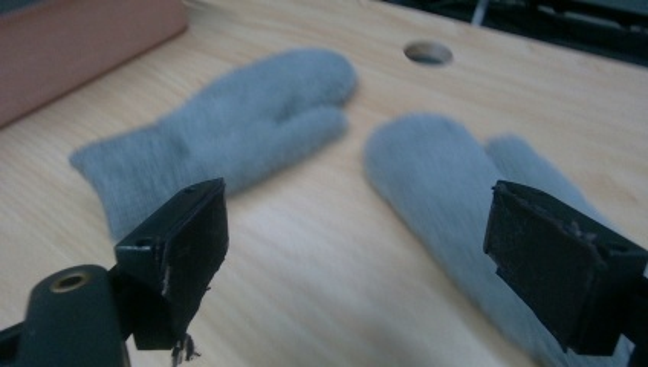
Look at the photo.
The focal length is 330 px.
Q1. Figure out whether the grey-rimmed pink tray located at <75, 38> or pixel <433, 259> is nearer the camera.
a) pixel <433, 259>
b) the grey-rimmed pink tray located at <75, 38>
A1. a)

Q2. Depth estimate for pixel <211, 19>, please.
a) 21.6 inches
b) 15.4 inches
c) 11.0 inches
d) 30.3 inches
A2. b)

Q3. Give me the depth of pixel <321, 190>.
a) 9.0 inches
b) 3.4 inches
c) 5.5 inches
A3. a)

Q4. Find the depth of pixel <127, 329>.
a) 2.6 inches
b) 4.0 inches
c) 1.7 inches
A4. a)

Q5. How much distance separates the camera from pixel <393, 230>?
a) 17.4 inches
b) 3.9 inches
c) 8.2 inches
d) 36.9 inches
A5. c)

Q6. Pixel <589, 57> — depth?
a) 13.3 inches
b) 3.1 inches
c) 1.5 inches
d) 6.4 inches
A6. a)

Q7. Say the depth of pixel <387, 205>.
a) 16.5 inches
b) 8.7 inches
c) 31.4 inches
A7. b)

